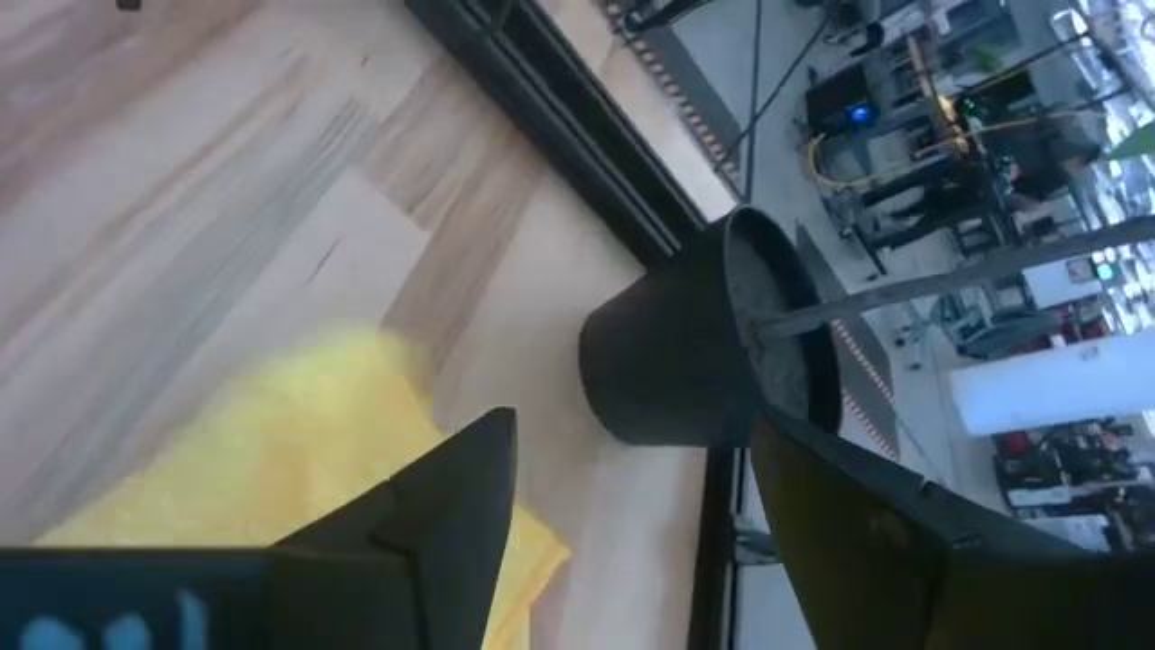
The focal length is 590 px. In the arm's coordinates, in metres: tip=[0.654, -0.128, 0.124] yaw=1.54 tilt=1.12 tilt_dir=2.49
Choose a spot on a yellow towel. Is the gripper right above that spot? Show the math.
Yellow towel: at (318, 425)
Where the gripper would land: (300, 505)
Offset right in the picture ~ 0.000 m
Offset up in the picture ~ 0.027 m
Picture right, in the arm's axes = (cos(yaw), sin(yaw)) = (cos(1.54), sin(1.54)) = (0.031, 1.000)
Picture up, in the arm's axes = (-sin(yaw), cos(yaw)) = (-1.000, 0.031)
Move = offset right * picture right + offset up * picture up = 0.000 * (0.031, 1.000) + 0.027 * (-1.000, 0.031) = (-0.027, 0.001) m
Goal = tip + move = (0.654, -0.128) + (-0.027, 0.001) = (0.627, -0.127) m
Length of the move = sqrt((-0.027)**2 + 0.001**2) = 0.027 m
Lined up (within 0.02 m)? 0.027 >= 0.02, so no
